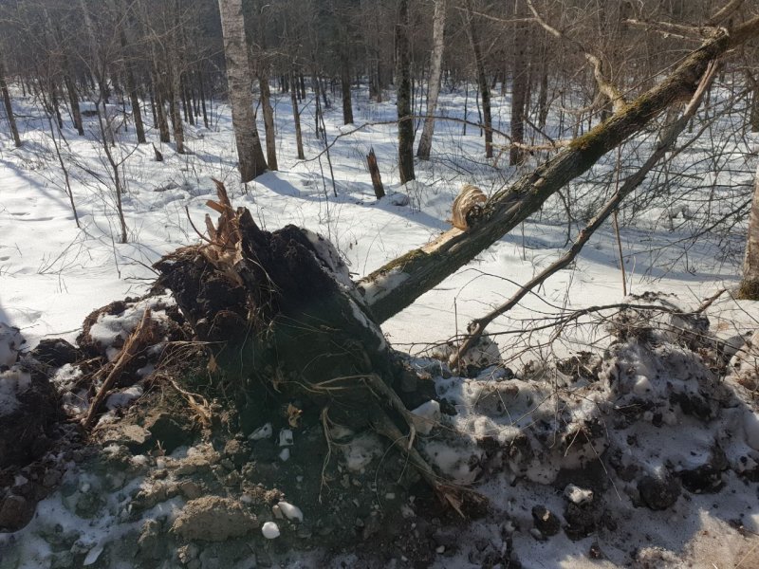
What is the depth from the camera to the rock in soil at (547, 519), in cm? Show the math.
Edge pixels: (533, 507), (556, 533)
Actual size across the line of sight ≈ 13.1 cm
Size in the image = √((556 - 533)² + (533 - 507)²) = 35 px
Focal length ≈ 480 px
Distance = focal length · actual size / size in the image = 480 · 13.1 / 35 = 179.7 cm
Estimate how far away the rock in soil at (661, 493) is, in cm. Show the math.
Edge pixels: (637, 491), (680, 491)
Actual size across the line of sight ≈ 16.7 cm
Size in the image = 680 - 637 = 43 px
Distance = focal length · actual size / size in the image = 480 · 16.7 / 43 = 186.4 cm
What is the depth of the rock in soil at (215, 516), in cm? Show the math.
Edge pixels: (173, 520), (259, 523)
Actual size across the line of sight ≈ 29.0 cm
Size in the image = √((259 - 173)² + (523 - 520)²) = 86 px
Distance = focal length · actual size / size in the image = 480 · 29.0 / 86 = 161.9 cm
